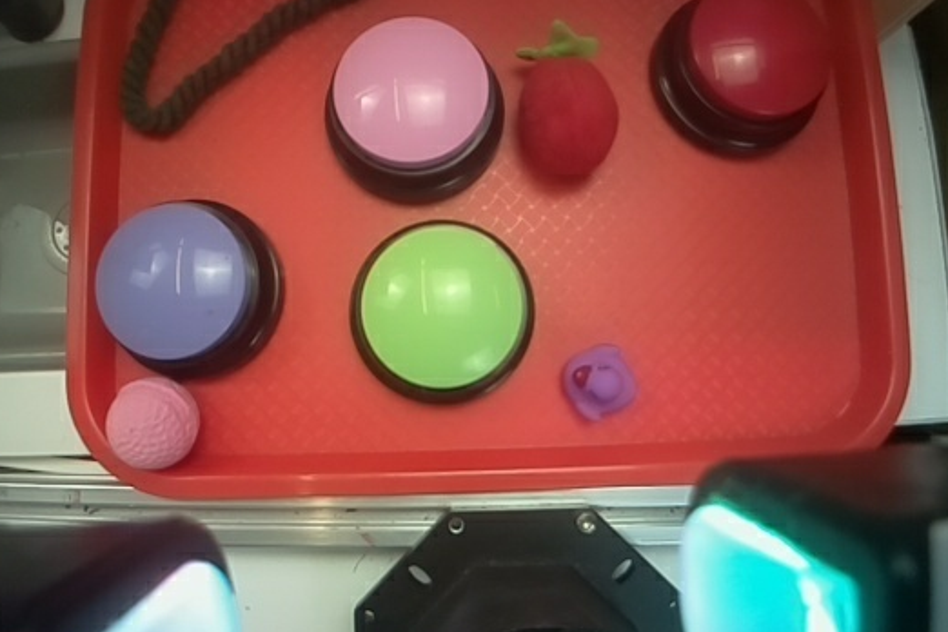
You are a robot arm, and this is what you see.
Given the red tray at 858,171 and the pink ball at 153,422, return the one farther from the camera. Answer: The red tray
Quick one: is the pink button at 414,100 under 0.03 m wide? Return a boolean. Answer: False
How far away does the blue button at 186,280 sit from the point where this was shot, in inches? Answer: Approximately 10.0 in
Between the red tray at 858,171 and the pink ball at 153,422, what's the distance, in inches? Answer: Approximately 14.2 in
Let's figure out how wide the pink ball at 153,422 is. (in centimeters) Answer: Approximately 3.9 cm
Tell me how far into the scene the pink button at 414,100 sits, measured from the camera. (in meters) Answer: Approximately 0.268 m
